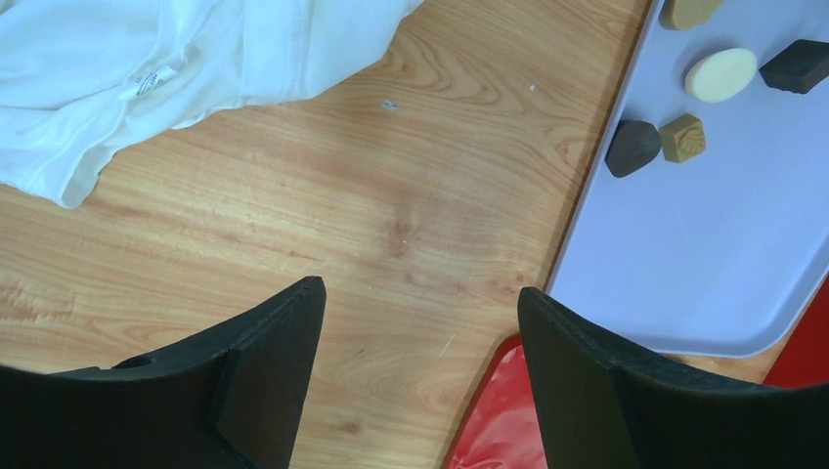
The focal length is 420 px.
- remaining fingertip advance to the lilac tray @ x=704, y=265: 0.109 m
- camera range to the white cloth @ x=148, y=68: 0.166 m
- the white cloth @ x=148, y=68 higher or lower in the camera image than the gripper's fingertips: higher
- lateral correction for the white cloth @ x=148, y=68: left
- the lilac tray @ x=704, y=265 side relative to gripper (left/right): right
